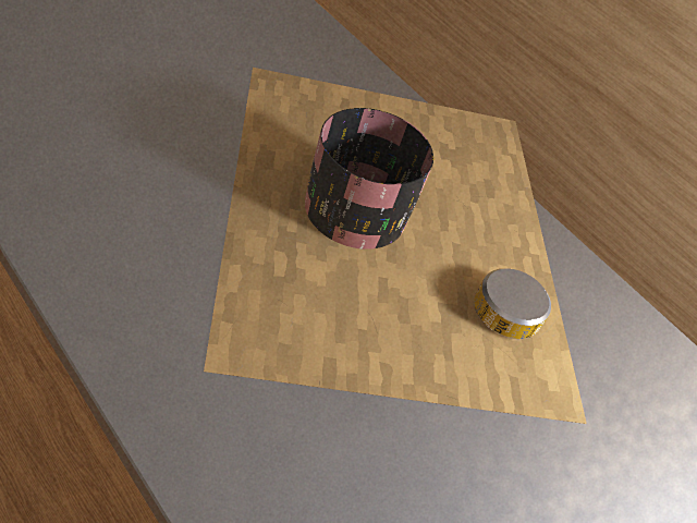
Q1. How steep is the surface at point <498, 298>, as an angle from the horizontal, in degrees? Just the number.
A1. 1

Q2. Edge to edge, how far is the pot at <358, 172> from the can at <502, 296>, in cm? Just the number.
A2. 11.7

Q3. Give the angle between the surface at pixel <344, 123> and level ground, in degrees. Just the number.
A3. 90

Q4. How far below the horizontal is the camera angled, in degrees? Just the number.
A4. 46

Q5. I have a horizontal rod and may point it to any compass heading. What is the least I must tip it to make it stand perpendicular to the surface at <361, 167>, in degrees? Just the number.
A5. 3

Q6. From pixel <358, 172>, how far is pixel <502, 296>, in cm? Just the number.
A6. 26.1

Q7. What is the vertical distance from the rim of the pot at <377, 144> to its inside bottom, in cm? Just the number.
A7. 10.7

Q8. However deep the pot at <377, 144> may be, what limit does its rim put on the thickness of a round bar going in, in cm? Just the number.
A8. 13.3

